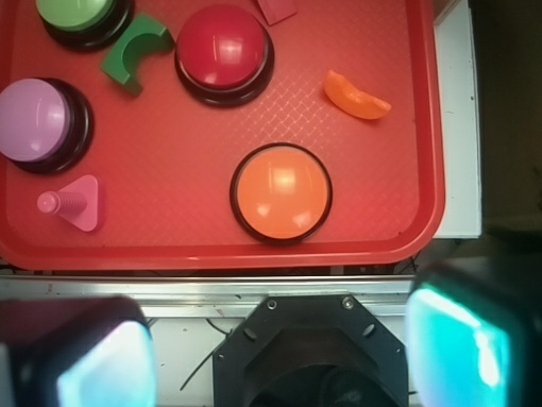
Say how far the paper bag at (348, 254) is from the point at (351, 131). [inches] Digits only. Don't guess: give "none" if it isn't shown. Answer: none
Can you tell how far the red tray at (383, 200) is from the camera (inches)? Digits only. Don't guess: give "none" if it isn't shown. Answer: 12.4
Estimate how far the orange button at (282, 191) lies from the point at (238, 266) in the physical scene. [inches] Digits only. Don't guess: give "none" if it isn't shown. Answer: 3.0
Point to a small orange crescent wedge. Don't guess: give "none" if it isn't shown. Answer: (357, 97)
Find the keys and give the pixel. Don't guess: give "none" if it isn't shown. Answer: none
